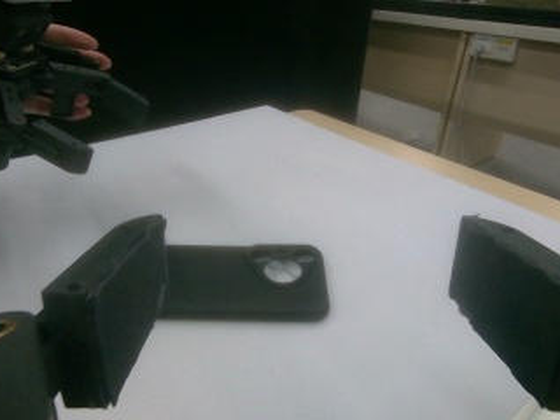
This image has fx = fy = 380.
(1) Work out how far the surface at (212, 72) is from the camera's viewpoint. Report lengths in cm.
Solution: Around 140.2cm.
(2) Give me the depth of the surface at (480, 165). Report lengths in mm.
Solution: Around 2043mm.
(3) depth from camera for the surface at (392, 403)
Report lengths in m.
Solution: Around 0.215m.
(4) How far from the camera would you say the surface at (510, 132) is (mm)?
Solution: Around 1567mm.
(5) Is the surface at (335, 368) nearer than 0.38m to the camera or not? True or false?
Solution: True.
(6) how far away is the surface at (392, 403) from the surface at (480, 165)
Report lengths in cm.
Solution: Around 211.6cm.
